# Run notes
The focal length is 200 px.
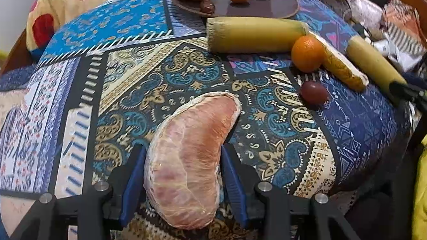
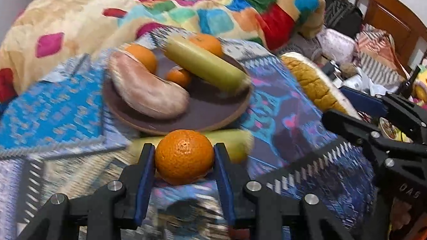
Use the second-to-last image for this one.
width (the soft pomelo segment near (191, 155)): 41 millimeters
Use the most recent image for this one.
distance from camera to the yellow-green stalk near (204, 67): 227 millimeters
